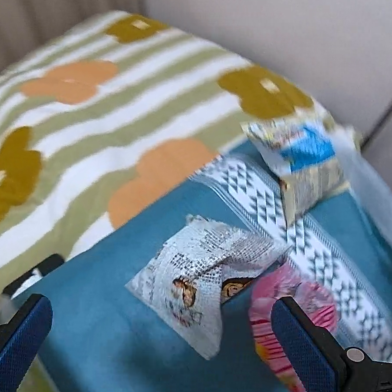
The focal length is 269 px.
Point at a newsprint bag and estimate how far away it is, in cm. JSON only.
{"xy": [198, 283], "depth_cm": 19.9}
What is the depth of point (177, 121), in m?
0.614
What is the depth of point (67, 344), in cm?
25.6
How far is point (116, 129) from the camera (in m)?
0.611
